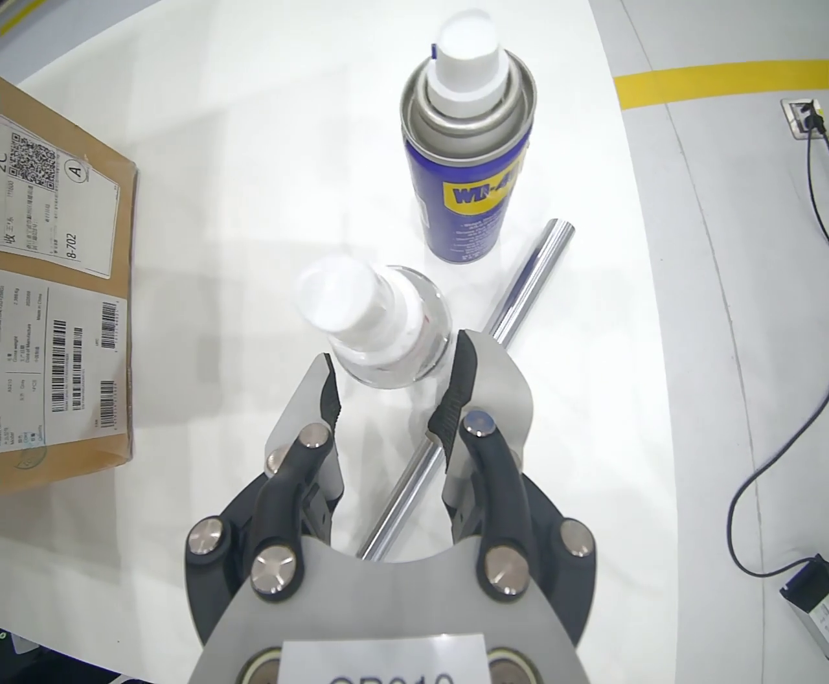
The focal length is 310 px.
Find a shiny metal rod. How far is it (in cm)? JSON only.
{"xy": [532, 279], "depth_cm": 17.6}
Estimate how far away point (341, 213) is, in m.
0.208
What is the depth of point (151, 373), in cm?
22.7
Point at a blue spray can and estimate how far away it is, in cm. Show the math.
Pixel: (470, 162)
Edges: (399, 119), (526, 151)
Apparent size = sqrt((526 - 399)^2 + (151 - 119)^2) = 131 px
Actual size ≈ 4.4 cm
Depth = focal length * actual size / apparent size = 310 * 4.4 / 131 = 10.4 cm
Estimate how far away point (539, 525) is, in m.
0.068
